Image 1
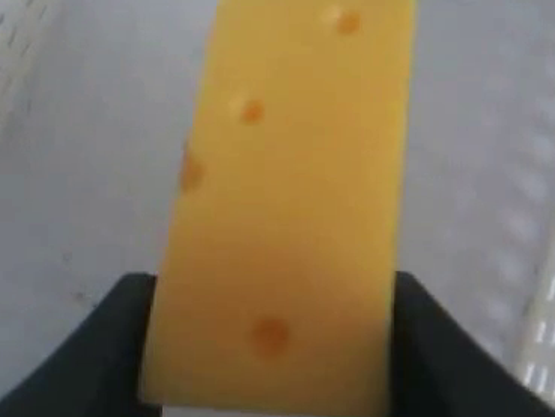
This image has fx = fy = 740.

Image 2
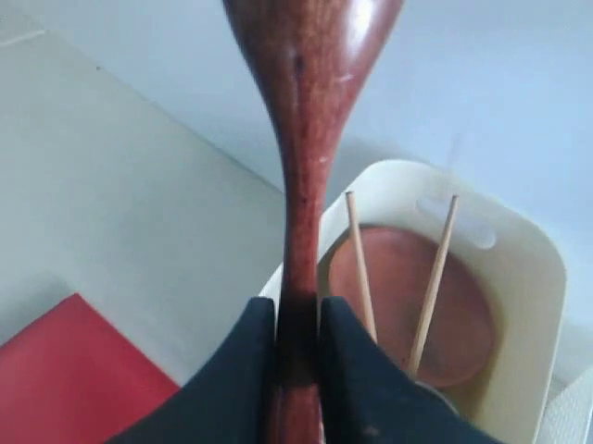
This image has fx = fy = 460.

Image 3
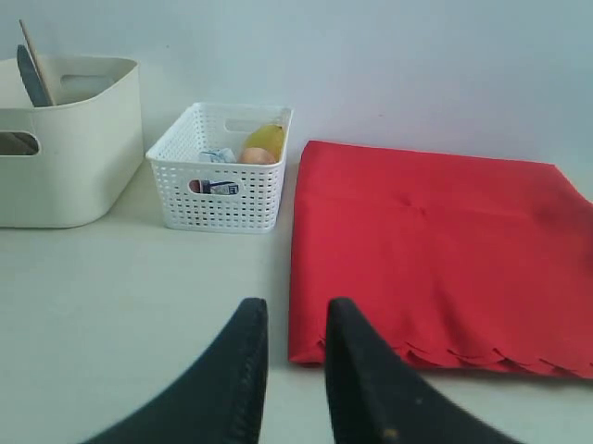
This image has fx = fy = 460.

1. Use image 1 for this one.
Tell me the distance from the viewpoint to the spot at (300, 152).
About 107 mm from the camera.
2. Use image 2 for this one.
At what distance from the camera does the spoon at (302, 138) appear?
I'd estimate 96 mm.
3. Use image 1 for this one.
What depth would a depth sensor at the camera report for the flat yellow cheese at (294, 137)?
Maybe 107 mm.
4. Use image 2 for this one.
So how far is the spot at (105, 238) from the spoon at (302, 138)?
Estimated: 424 mm.
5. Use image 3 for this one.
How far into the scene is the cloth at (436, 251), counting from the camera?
I'd estimate 480 mm.
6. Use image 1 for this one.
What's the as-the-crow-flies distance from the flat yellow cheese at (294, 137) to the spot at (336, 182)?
9 mm
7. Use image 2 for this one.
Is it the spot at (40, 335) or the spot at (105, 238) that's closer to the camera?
The spot at (40, 335) is closest.
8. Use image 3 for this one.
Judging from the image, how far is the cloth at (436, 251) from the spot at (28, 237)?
approx 435 mm
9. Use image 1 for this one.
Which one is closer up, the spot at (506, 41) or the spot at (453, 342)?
It looks like the spot at (453, 342) is nearer.
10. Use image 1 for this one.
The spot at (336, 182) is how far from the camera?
It's roughly 106 mm from the lens.
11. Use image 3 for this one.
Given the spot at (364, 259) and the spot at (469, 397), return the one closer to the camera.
Pretty sure it's the spot at (469, 397).
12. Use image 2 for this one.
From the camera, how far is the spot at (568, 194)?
I'd say 354 mm.
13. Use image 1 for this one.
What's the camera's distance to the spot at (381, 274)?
Estimated at 102 mm.
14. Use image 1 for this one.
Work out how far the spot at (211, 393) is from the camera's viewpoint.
Close to 97 mm.
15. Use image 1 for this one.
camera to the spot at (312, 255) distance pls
Approximately 103 mm.
